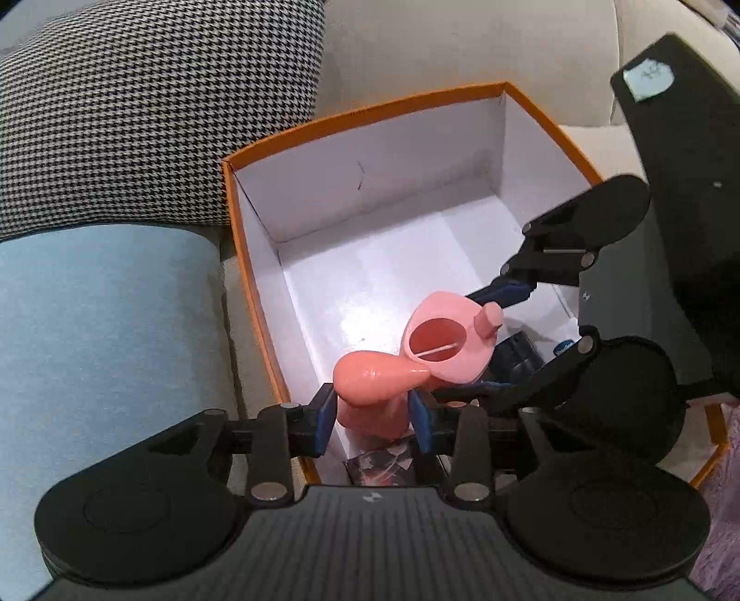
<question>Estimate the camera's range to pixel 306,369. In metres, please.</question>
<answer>approx. 0.209 m</answer>
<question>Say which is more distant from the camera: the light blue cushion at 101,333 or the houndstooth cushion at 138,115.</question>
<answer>the houndstooth cushion</answer>
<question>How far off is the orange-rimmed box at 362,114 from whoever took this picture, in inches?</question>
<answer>approx. 7.9 in</answer>
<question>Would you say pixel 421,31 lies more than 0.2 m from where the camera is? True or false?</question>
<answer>true</answer>
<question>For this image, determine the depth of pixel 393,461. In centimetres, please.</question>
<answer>approx. 19.4 cm</answer>
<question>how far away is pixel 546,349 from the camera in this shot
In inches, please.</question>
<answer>approx. 8.8 in</answer>
